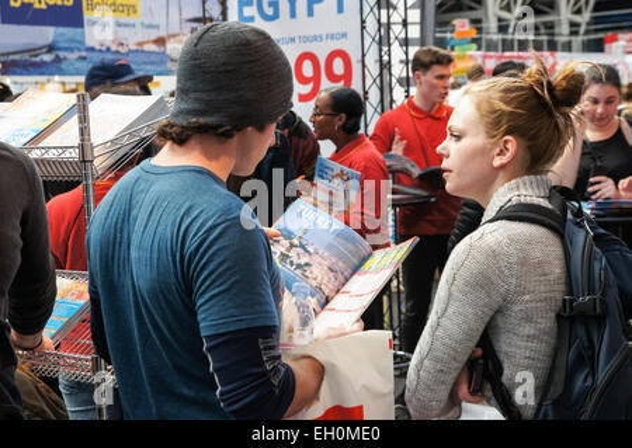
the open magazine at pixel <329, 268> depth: 2.26 m.
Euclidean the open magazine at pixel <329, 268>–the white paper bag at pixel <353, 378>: 0.30 m.
